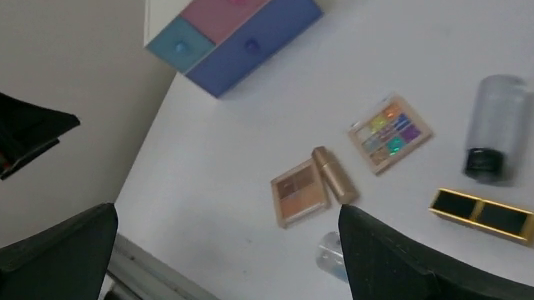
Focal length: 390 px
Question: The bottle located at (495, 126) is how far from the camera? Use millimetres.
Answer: 331mm

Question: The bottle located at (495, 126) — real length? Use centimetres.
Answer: 9.8cm

